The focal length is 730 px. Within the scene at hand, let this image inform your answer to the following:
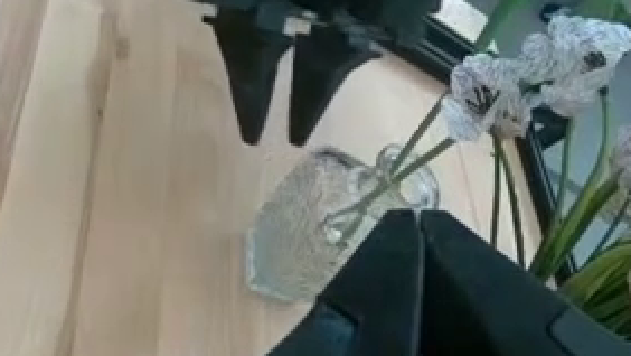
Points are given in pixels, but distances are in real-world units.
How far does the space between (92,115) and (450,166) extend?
14.34 inches

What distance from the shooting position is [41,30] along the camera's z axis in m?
0.437

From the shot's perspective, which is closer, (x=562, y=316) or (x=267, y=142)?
(x=562, y=316)

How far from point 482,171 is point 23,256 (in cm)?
47.8

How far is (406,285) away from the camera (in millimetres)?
78

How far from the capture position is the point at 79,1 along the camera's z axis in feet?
1.537

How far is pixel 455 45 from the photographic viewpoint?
0.786 metres

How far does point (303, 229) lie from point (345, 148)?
0.189 m

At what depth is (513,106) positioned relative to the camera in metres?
0.216

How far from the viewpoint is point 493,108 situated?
213 mm

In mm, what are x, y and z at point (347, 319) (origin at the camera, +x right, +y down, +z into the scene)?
(3, 13, 70)

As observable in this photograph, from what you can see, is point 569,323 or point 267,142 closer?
point 569,323

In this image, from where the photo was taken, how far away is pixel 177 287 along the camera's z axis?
424 mm

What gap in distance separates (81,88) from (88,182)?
63 mm

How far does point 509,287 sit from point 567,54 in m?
0.150

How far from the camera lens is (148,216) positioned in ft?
1.418

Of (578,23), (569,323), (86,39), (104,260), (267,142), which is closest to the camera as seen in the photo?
(569,323)

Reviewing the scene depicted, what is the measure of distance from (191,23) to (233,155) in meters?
0.109

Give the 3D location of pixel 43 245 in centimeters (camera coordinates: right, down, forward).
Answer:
(-13.8, 3.3, 38.0)

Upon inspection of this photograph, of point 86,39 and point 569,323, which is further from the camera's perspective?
point 86,39

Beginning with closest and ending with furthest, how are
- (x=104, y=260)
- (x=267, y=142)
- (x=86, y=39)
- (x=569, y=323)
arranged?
(x=569, y=323) < (x=104, y=260) < (x=86, y=39) < (x=267, y=142)

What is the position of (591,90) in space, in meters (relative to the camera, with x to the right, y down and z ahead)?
(0.083, -0.026, 0.211)

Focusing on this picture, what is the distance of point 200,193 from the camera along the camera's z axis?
1.532 feet
